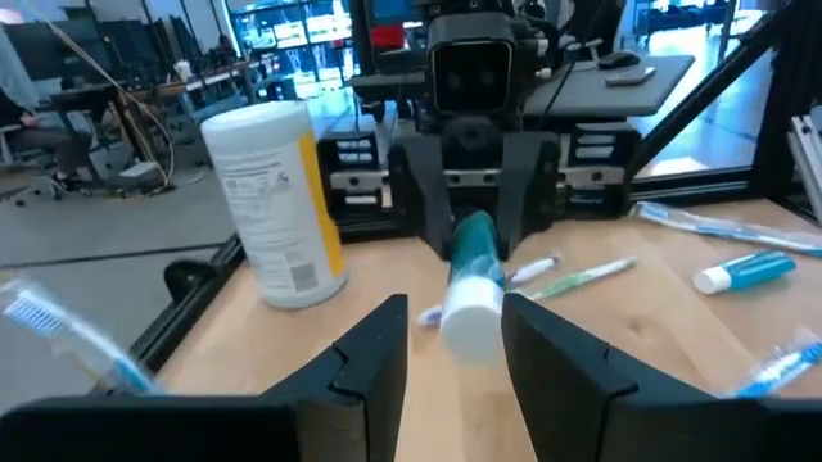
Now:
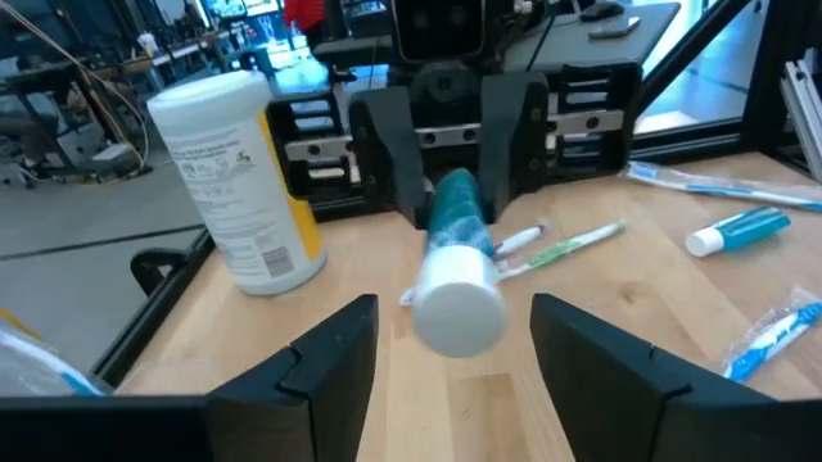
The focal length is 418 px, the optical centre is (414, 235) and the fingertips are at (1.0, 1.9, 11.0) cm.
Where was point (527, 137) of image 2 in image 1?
[539, 186]
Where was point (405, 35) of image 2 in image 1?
[440, 92]
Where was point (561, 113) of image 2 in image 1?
[570, 166]
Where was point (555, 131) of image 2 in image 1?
[564, 181]
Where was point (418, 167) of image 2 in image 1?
[444, 204]
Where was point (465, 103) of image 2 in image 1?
[487, 151]
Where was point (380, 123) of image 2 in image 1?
[415, 165]
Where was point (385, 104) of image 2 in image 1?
[421, 150]
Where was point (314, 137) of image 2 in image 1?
[354, 170]
